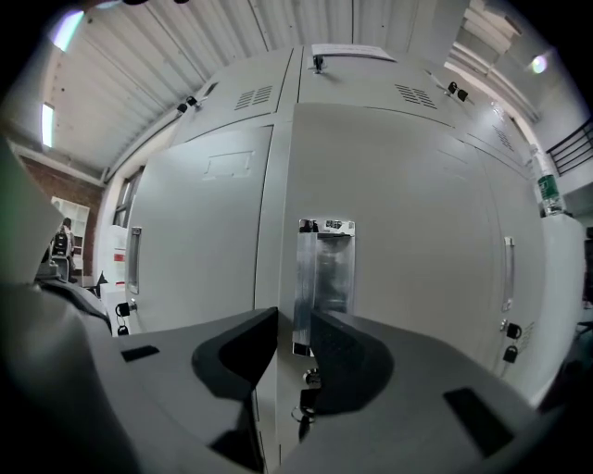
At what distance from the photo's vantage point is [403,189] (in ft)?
0.38

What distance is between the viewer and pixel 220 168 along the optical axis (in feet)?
0.52

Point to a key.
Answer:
(307, 400)

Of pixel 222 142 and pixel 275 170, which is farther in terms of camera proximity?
pixel 222 142

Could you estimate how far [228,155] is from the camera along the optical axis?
0.523 feet

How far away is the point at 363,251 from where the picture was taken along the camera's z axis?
113 mm

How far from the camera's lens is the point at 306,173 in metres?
0.14

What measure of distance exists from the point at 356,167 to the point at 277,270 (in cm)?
12.9

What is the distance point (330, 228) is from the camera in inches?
4.84

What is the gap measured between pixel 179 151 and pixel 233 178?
176mm

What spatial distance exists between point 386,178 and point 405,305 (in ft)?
0.40

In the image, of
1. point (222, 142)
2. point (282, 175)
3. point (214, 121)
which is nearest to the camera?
point (282, 175)

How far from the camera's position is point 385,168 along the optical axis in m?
0.12

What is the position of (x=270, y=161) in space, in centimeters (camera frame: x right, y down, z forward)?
(-2.9, -8.9, 14.7)

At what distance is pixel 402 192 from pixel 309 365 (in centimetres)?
19.5

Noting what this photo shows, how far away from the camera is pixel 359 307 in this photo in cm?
10.5

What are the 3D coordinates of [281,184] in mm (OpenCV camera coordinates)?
(-15, -57, 140)

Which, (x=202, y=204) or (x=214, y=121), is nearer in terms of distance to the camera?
(x=202, y=204)
